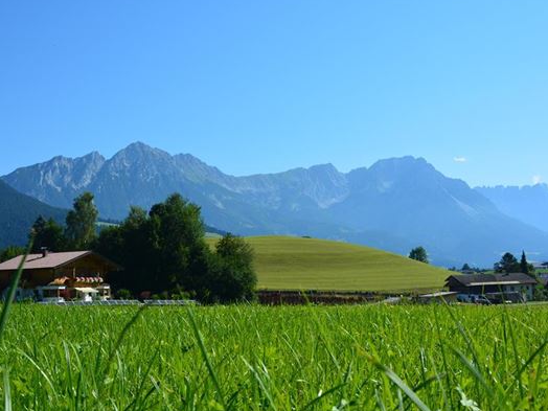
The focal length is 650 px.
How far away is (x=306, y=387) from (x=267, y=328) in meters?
3.19

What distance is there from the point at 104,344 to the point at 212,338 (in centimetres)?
78

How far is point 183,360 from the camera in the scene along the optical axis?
3293mm

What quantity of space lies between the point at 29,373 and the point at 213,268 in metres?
65.9

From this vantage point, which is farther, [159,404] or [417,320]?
[417,320]

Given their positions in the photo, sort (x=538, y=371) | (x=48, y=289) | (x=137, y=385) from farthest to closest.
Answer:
1. (x=48, y=289)
2. (x=137, y=385)
3. (x=538, y=371)

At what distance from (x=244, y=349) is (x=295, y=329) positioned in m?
1.31

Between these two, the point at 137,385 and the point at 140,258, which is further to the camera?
the point at 140,258

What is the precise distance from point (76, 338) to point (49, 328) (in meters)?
0.79

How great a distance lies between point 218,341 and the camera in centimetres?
442

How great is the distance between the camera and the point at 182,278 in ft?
225

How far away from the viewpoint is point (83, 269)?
221ft

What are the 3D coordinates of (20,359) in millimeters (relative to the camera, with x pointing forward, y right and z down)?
(3488, -1363, 826)

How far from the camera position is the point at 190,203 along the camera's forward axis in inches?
2976

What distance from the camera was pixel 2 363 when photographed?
10.8ft

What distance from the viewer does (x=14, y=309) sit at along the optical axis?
389 inches

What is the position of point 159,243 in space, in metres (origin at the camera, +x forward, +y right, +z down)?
(69.40, -12.26, 4.04)

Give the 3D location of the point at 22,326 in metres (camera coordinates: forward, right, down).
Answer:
(6.34, -2.46, 1.19)

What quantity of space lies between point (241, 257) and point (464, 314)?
210 feet

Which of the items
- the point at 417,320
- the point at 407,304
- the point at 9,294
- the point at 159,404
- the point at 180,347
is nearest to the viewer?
the point at 9,294

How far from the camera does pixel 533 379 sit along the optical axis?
4.69 feet

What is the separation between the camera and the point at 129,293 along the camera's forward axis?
6672 centimetres

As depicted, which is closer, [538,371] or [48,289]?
[538,371]
